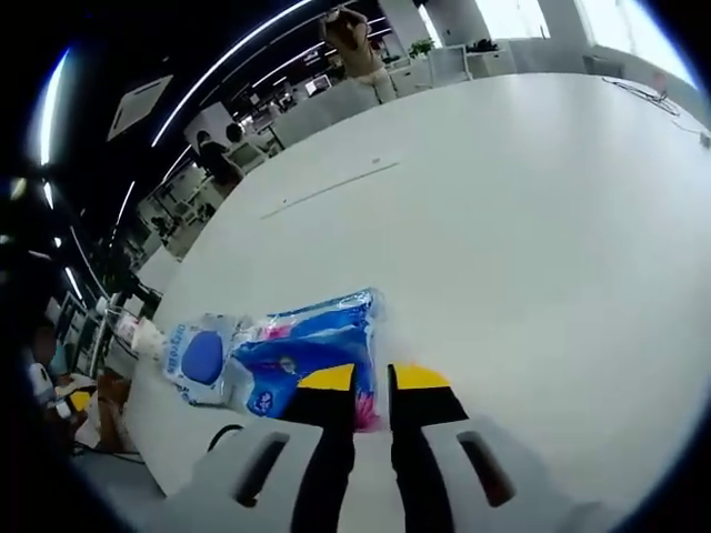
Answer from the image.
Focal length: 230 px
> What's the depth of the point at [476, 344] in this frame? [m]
Approximately 0.15 m.
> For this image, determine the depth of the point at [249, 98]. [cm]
It's 246 cm away.
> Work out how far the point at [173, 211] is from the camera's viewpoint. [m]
Around 3.57 m.
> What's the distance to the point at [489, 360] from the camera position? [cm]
14 cm, roughly.
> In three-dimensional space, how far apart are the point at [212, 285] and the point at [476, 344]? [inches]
That's roughly 18 in.
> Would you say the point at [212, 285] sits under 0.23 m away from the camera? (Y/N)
N
